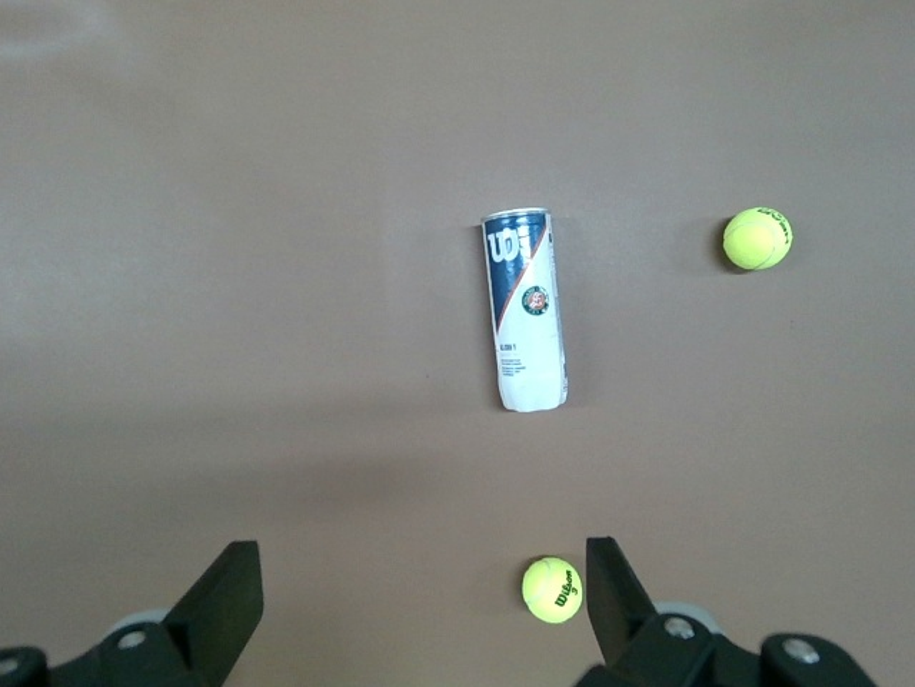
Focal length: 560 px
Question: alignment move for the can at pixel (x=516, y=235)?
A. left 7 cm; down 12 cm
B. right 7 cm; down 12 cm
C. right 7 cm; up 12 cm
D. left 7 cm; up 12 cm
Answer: C

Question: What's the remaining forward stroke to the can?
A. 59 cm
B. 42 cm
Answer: B

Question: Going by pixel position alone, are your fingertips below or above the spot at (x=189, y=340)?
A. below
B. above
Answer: A

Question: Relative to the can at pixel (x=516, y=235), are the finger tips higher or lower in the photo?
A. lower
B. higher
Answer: A

